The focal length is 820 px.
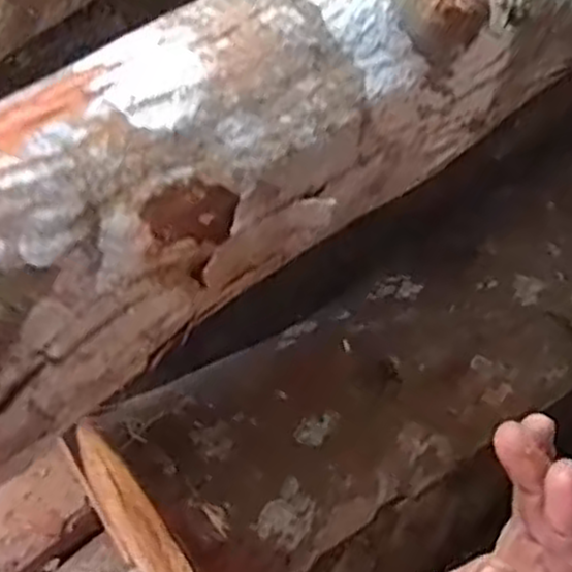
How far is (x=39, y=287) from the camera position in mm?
334

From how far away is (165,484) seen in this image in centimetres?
45.9

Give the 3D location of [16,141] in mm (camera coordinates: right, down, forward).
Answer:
(-119, -63, 354)

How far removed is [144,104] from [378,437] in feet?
0.85

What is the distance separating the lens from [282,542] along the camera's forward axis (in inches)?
19.24

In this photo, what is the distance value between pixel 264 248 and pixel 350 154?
66 mm

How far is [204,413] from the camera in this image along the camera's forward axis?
0.50 m

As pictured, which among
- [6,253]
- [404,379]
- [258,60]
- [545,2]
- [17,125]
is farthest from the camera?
[404,379]

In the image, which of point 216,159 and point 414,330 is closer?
point 216,159

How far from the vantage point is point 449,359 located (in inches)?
21.67

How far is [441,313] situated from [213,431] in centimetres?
18.8

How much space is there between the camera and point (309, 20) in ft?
1.37

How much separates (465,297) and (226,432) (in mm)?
202

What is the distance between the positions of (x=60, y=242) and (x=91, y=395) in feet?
0.26

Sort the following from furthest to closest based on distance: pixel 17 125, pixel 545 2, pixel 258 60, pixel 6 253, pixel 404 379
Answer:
pixel 404 379
pixel 545 2
pixel 258 60
pixel 17 125
pixel 6 253

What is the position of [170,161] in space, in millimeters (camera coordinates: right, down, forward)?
(-52, -56, 371)

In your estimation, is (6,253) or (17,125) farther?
(17,125)

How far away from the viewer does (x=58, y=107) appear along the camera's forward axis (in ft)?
1.21

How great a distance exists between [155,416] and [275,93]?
8.10 inches

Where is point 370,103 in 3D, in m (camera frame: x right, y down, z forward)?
(0.042, -0.093, 0.427)

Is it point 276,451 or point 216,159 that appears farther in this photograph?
point 276,451

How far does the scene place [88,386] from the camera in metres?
0.37

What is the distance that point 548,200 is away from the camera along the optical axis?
0.67 metres
